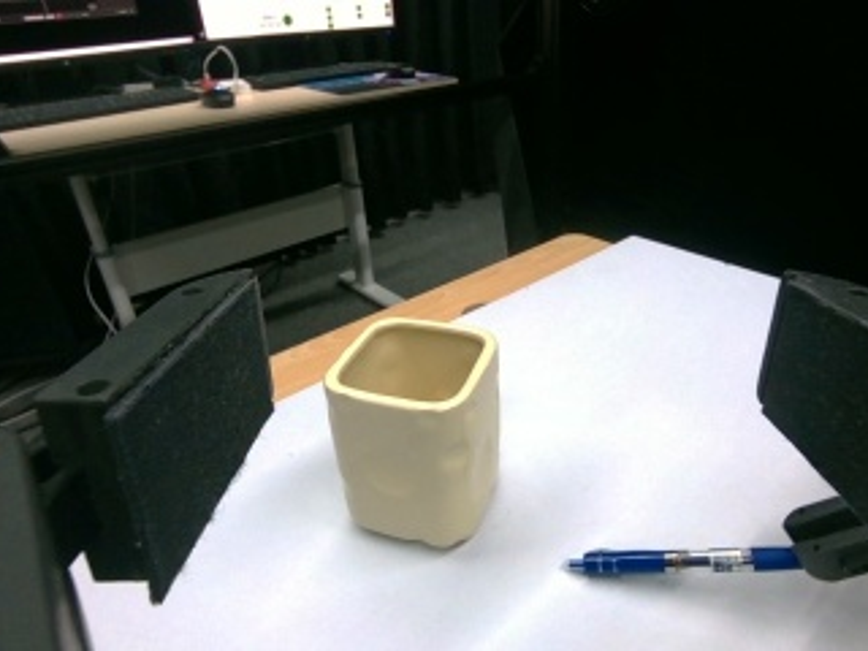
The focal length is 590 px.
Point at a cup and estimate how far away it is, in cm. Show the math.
Location: (413, 378)
Edge pixels: (410, 321), (410, 538)
Apparent size = 538 - 321 = 217 px
Physical size ~ 12.6 cm
Distance = focal length * physical size / apparent size = 590 * 12.6 / 217 = 34.3 cm
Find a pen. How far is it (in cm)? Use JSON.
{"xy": [739, 560], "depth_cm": 29.8}
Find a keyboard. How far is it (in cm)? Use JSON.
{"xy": [9, 117], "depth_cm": 116.2}
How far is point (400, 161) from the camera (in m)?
2.54
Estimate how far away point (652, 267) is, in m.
0.67
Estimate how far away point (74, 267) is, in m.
1.58
